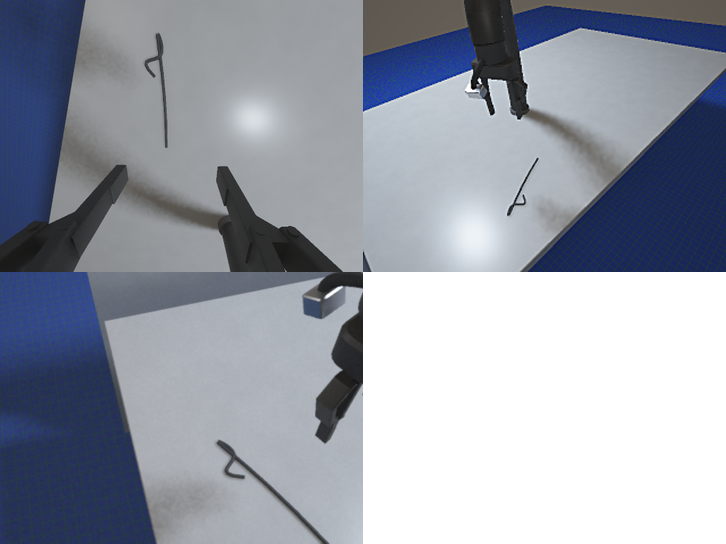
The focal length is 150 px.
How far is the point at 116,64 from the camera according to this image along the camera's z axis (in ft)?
1.009

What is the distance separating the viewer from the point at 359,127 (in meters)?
0.350

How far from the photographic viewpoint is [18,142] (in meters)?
1.062

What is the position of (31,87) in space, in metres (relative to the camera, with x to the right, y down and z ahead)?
(-0.940, -0.308, 0.911)

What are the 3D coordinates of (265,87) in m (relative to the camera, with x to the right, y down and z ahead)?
(0.183, -0.108, 0.319)

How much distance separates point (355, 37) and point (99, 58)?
0.510 m

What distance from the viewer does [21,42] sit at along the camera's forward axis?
82.0 centimetres

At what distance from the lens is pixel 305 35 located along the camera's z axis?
0.282 m

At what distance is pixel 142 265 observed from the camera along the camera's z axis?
0.586m

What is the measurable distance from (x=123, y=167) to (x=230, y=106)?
0.936ft

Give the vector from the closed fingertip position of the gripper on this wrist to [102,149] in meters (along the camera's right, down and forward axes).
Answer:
(-0.201, 0.005, 0.261)

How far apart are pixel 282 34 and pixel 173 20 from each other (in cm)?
21.0

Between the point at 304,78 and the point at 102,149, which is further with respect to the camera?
the point at 102,149

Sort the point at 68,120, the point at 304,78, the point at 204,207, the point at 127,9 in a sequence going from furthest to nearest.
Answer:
the point at 204,207 → the point at 68,120 → the point at 304,78 → the point at 127,9

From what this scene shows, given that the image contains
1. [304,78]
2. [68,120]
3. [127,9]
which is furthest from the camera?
[68,120]

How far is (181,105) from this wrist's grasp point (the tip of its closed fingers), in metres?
0.236

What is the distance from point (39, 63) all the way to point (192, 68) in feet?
3.477

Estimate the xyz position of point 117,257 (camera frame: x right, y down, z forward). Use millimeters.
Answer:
(-246, 472, 567)

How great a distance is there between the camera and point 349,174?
401 mm

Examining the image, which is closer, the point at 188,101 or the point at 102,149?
the point at 188,101

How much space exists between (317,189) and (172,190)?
0.419 m

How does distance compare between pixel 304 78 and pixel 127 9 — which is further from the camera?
pixel 304 78

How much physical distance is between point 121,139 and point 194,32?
0.951 ft

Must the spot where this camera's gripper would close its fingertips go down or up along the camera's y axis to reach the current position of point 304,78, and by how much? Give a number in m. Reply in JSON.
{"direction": "up", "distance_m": 0.155}

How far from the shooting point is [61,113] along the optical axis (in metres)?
0.972

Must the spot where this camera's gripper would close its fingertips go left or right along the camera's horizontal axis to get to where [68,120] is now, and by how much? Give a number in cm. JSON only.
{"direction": "left", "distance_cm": 26.8}

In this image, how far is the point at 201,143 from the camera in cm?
37.4
